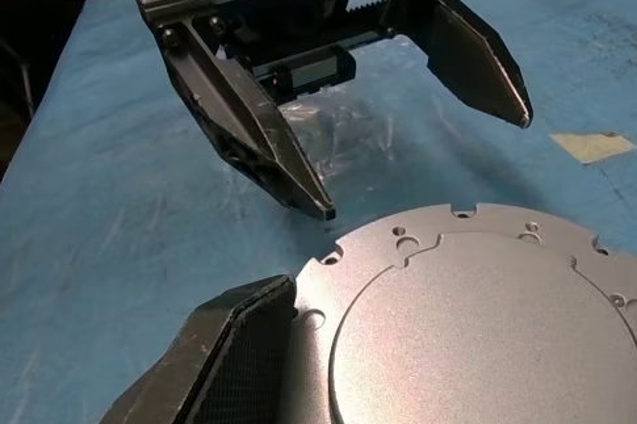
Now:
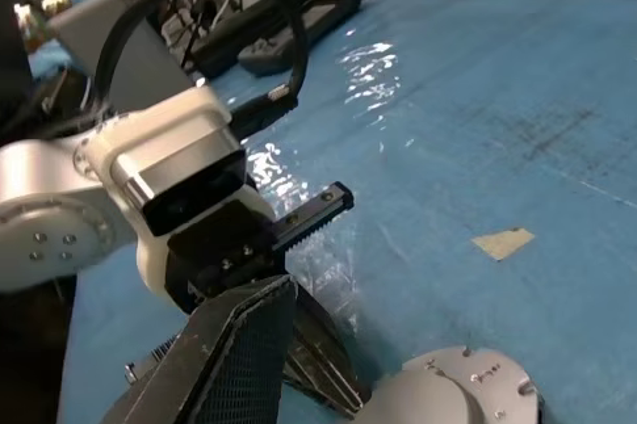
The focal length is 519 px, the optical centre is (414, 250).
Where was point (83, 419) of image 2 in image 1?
[18, 228]
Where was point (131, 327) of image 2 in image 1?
[103, 144]
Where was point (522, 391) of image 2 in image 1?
moved
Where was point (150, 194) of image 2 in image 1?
out of view
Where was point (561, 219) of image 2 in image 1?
out of view
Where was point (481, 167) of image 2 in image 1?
[572, 62]
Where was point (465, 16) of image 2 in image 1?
out of view
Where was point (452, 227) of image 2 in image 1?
hidden
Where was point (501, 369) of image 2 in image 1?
moved
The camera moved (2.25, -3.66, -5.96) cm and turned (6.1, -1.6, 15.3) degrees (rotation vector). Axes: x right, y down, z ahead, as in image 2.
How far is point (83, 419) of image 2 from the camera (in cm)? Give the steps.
Same point in image 1: (18, 228)
Lens distortion: too large to triangulate
Depth: about 31.0 cm
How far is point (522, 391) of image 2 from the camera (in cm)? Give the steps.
Same point in image 1: it moved, so can't triangulate
Depth: about 15.8 cm
